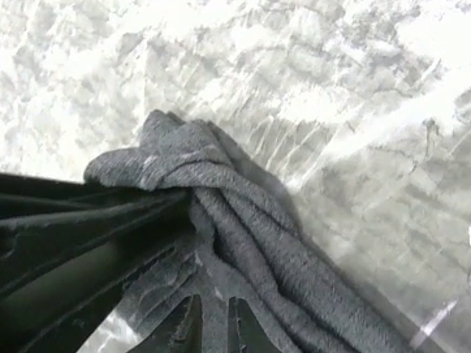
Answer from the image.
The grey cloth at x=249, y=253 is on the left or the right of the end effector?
right
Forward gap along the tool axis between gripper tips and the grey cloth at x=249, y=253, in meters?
0.032
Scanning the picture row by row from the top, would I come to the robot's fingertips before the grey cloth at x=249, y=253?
no
